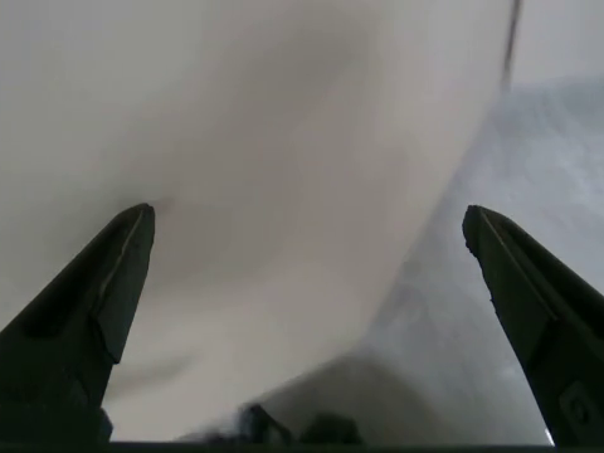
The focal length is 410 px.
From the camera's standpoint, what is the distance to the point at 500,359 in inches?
23.20

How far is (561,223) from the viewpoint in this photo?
0.573 m

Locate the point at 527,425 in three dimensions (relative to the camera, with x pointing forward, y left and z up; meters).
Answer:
(0.570, -0.306, -0.271)

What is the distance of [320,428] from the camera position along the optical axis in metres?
0.681

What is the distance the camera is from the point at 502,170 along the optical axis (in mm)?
613

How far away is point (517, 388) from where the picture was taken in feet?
1.898

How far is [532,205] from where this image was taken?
59.1 centimetres

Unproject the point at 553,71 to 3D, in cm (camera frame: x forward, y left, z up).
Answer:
(46.4, -27.6, 17.2)

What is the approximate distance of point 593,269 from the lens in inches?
21.92

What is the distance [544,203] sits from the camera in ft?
1.922

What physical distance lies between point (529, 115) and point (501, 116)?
36 mm

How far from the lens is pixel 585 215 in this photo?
0.564 meters

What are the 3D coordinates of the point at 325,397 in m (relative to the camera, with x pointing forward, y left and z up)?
(0.687, -0.038, -0.284)
